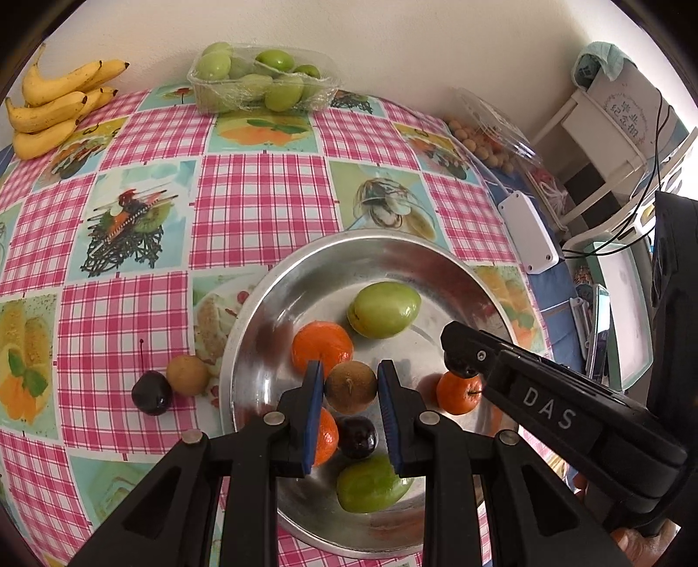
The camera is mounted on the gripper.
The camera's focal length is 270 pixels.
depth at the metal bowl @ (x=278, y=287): 16 cm.
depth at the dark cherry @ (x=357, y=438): 14 cm.
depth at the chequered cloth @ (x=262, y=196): 21 cm.
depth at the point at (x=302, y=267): 17 cm.
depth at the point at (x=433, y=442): 7 cm.
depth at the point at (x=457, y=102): 38 cm.
